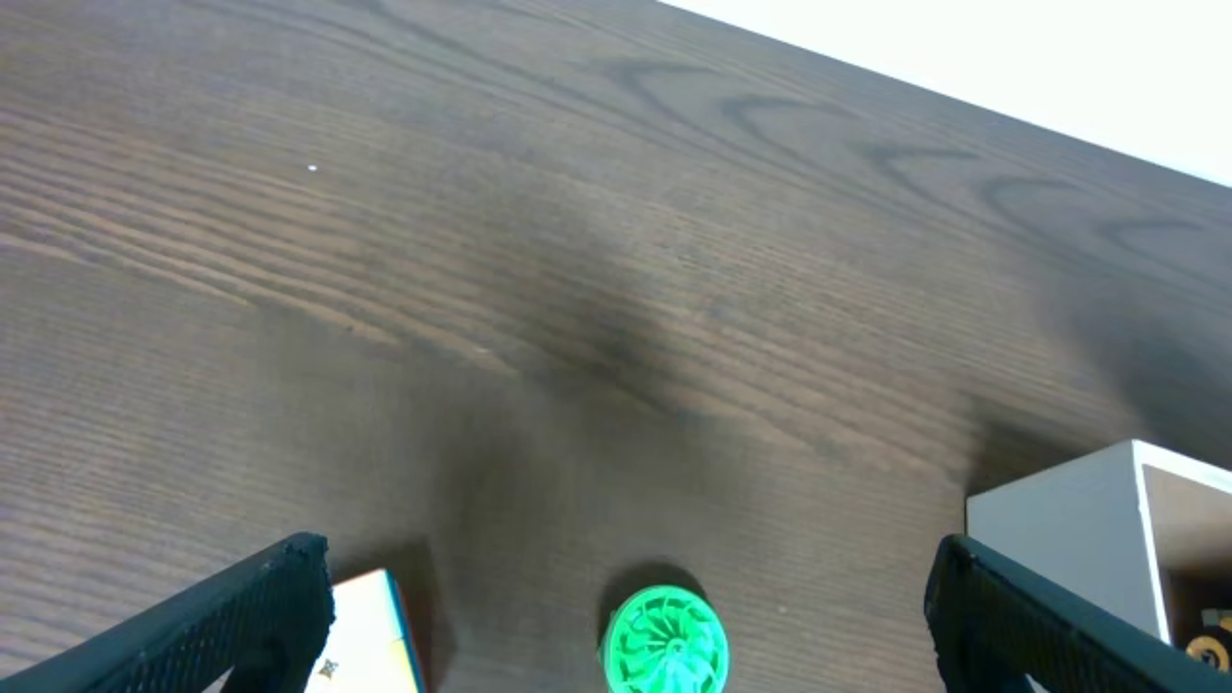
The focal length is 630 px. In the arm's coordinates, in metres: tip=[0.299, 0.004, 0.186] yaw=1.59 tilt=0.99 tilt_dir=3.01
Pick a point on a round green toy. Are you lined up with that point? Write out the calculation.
Round green toy: at (665, 641)
Going straight down, the gripper lands at: (512, 650)
Gap right in the image ≈ 0.059 m
Gap up in the image ≈ 0.003 m
Image right, in the arm's axes = (cos(yaw), sin(yaw)) = (cos(1.59), sin(1.59)) = (-0.019, 1.000)
Image up, in the arm's axes = (-sin(yaw), cos(yaw)) = (-1.000, -0.019)
Move = gap right · image right + gap up · image up = 0.059 · (-0.019, 1.000) + 0.003 · (-1.000, -0.019) = (-0.004, 0.059) m
Target = tip + move = (0.299, 0.004) + (-0.004, 0.059) = (0.295, 0.063) m
Length of the move = √((-0.004)² + 0.059²) = 0.059 m
Lined up (within 0.02 m)? 0.059 ≥ 0.02, so no
